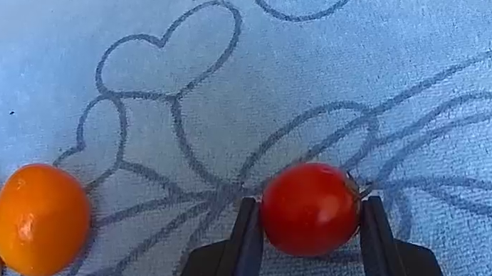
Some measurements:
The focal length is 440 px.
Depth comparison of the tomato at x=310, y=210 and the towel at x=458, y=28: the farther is the towel.
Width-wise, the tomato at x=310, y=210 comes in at 0.026 meters.
